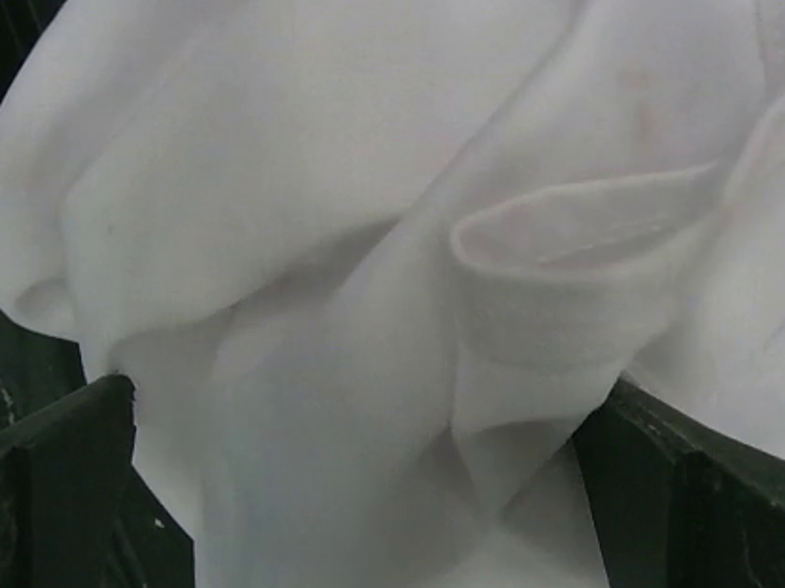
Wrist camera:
Centering the tool tip on the white garment near column 411, row 133 calls for a sideways translation of 12 mm right.
